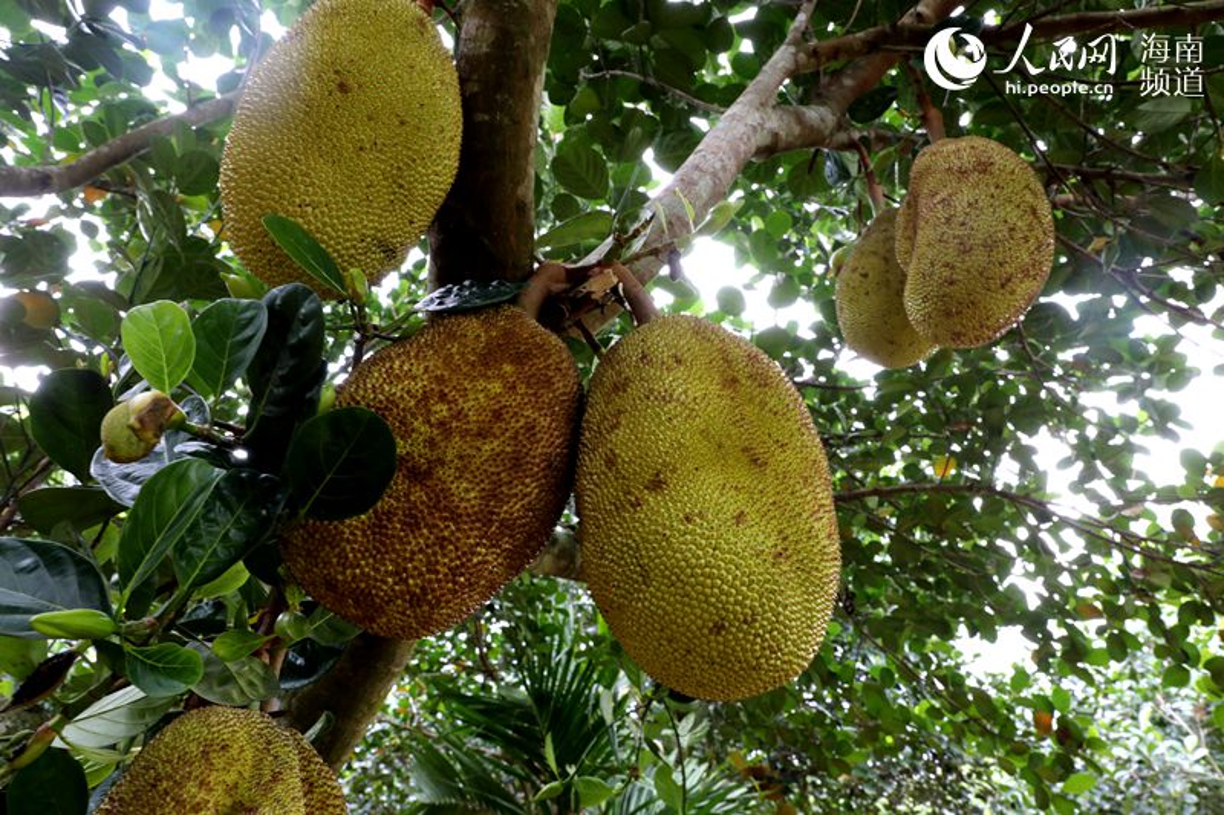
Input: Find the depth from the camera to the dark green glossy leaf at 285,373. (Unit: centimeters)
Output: Approx. 67 cm.
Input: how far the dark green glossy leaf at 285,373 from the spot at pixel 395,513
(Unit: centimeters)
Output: Approx. 13 cm.
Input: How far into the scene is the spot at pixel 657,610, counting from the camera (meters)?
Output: Approx. 0.76 m.
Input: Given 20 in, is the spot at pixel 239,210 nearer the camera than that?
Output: No.
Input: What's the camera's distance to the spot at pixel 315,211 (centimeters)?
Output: Approx. 79 cm.
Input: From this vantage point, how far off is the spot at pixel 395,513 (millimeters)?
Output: Approx. 729 mm.
